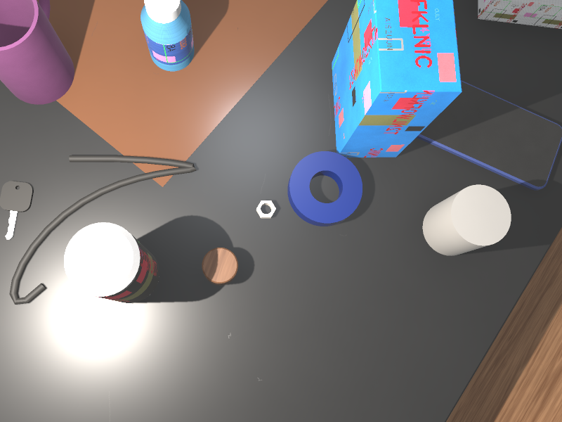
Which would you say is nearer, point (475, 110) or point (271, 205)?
point (271, 205)

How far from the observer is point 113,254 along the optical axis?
419 millimetres

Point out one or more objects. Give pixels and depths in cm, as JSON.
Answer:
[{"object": "box", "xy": [393, 74], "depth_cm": 42.4}, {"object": "nut", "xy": [268, 204], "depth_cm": 56.7}, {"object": "cylinder", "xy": [467, 221], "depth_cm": 50.9}]

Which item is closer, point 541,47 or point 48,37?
point 48,37

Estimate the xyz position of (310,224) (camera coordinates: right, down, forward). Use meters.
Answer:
(0.029, 0.013, 0.573)

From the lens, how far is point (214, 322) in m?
0.547

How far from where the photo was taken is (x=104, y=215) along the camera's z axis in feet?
1.827

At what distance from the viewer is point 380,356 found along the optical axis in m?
0.555

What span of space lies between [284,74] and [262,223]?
0.155m

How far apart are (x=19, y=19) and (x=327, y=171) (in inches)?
12.32

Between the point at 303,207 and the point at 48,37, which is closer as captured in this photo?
the point at 48,37

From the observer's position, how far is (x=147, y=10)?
0.498 metres

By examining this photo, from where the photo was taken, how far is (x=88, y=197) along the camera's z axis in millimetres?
552

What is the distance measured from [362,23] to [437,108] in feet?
0.298

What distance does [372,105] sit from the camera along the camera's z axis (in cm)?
44.7

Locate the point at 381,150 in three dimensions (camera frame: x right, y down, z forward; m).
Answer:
(0.096, -0.058, 0.566)

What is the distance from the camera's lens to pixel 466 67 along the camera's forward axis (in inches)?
24.38

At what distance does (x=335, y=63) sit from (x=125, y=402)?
374 millimetres
